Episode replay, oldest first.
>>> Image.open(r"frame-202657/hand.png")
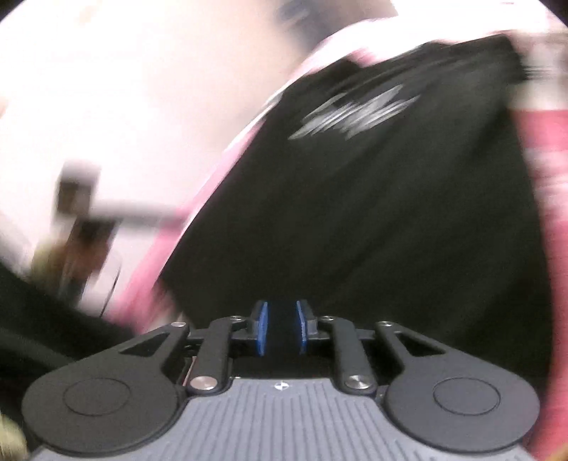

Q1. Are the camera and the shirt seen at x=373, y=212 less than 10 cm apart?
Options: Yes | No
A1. No

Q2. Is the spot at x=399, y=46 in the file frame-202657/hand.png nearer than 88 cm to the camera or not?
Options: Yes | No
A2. Yes

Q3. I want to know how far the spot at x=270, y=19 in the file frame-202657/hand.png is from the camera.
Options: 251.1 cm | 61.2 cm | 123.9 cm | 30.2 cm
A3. 123.9 cm

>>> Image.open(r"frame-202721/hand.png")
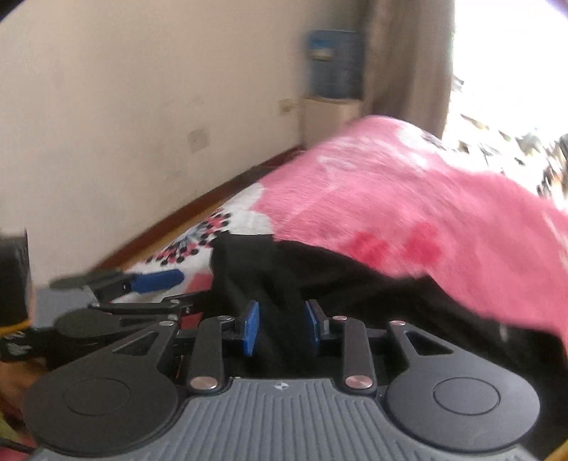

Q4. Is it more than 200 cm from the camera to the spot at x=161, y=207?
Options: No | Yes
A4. No

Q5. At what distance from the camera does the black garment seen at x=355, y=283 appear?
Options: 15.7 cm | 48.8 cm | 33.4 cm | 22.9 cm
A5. 22.9 cm

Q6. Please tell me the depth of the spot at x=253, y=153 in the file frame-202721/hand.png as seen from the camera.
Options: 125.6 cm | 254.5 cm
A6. 125.6 cm

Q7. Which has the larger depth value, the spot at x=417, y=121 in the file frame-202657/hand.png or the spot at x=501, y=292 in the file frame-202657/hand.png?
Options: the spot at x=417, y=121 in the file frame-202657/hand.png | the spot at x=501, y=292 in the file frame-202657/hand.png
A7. the spot at x=417, y=121 in the file frame-202657/hand.png

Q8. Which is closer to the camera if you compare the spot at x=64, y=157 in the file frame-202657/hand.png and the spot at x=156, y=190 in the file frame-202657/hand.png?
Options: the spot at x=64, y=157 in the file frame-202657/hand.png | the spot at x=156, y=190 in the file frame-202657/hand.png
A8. the spot at x=64, y=157 in the file frame-202657/hand.png

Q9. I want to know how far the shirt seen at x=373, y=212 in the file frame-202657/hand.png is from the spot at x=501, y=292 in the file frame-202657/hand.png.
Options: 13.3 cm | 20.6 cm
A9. 13.3 cm

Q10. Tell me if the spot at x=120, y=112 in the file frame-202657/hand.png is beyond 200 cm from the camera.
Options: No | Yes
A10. No

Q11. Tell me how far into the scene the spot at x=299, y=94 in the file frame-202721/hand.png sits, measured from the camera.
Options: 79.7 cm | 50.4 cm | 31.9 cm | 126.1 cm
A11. 126.1 cm

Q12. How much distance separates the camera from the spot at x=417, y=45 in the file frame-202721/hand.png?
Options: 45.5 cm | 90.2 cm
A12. 90.2 cm

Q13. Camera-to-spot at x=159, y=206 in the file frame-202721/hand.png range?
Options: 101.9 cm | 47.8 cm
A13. 101.9 cm

